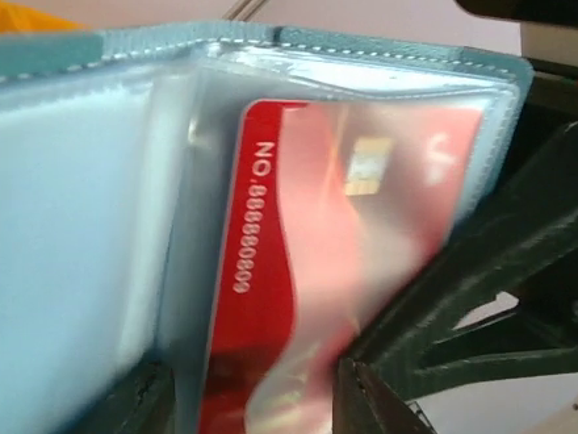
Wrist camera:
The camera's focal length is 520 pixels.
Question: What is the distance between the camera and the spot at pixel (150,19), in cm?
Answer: 81.9 centimetres

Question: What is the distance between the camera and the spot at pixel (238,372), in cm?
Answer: 10.0 centimetres

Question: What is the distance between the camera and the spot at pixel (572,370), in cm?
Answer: 13.9 centimetres

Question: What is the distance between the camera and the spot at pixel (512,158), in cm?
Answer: 13.5 centimetres

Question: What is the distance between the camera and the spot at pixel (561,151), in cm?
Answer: 11.7 centimetres

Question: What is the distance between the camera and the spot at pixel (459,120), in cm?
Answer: 10.4 centimetres

